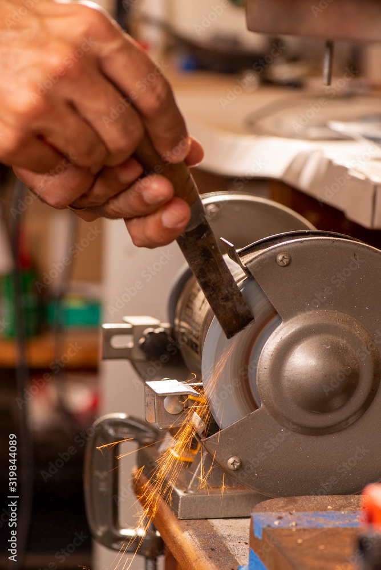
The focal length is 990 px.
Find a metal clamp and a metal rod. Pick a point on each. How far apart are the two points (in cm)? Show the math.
Metal clamp: at (109, 486), depth ~ 75.9 cm
Metal rod: at (328, 62), depth ~ 80.1 cm
Offset in the image plane ~ 37.8 cm
Depth offset = 80.1 - 75.9 = 4.2 cm
Distance = sqrt(offset in the image plane**2 + depth offset**2) = sqrt(37.8**2 + 4.2**2) = 38.0 cm
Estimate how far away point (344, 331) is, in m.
0.622
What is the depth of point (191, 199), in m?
0.617
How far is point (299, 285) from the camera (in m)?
0.627
